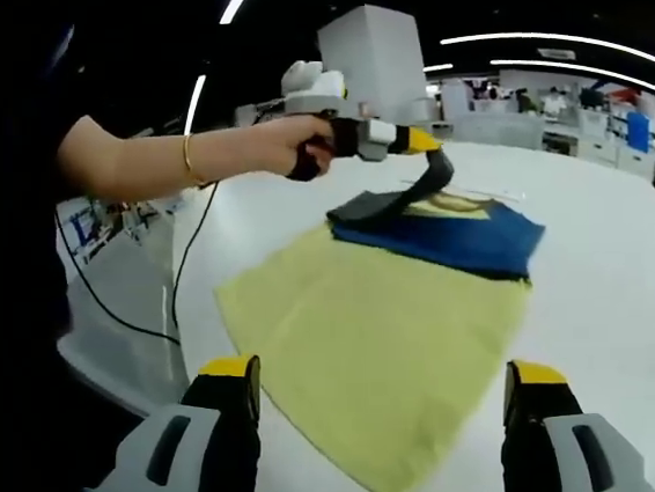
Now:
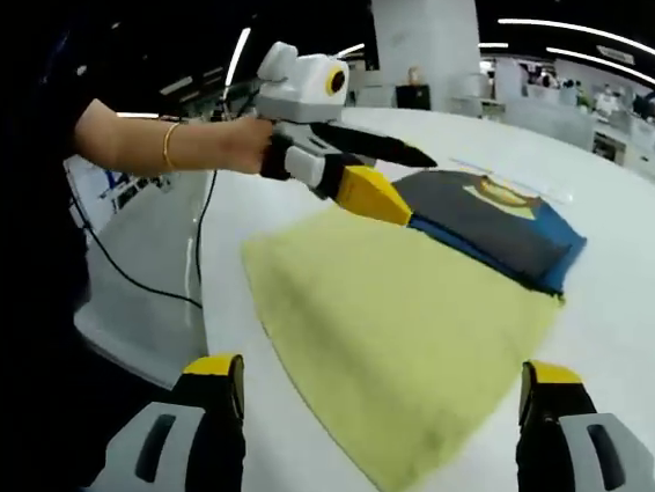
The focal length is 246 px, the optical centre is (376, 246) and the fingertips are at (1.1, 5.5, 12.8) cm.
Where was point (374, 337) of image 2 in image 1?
[348, 350]
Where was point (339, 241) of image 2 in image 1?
[304, 270]
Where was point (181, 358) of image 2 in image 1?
[162, 389]
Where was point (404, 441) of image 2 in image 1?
[393, 445]
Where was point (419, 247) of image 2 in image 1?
[382, 263]
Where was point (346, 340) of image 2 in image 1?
[322, 356]
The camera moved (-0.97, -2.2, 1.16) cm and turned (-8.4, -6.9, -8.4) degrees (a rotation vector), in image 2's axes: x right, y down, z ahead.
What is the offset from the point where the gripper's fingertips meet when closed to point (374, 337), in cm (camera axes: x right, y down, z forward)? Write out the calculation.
In image 1: (348, 350)
Lens distortion: too large to triangulate
Depth ≈ 20.8 cm
Right of the camera ≈ -0.2 cm
Down from the camera ≈ 8.1 cm
Offset = (right, down, depth) - fingertips = (-0.2, 8.1, 20.8) - (1.1, 5.5, 12.8) = (-1.3, 2.6, 8.0) cm
Between the fingers? no
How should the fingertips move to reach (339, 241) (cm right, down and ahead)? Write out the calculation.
In image 1: (304, 270)
Lens distortion: small
Without the rotation = (304, 270) rotated by (8.4, 6.9, 8.4) degrees = (335, 225)
Parallax in y = 225 - 241 = -16 px
Pixels from centre = 225 - 246 = -21 px
Depth = (focal length · move down - pixels from centre · move ahead) / parallax = (246 · (-2.2) - (-21) · 1.16) / (-16) = (-541.2 - (-24.36)) / (-16) = -516.84 / (-16) = 32.3 cm
Right of the camera = (x - centre x) · depth / focal length = (339 - 376) · 32.3 / 246 = -4.9 cm
Down from the camera = (y - centre y) · depth / focal length = (241 - 246) · 32.3 / 246 = -0.7 cm
Offset = (right, down, depth) - fingertips = (-4.9, -0.7, 32.3) - (1.1, 5.5, 12.8) = (-6.0, -6.2, 19.5) cm
Between the fingers? no
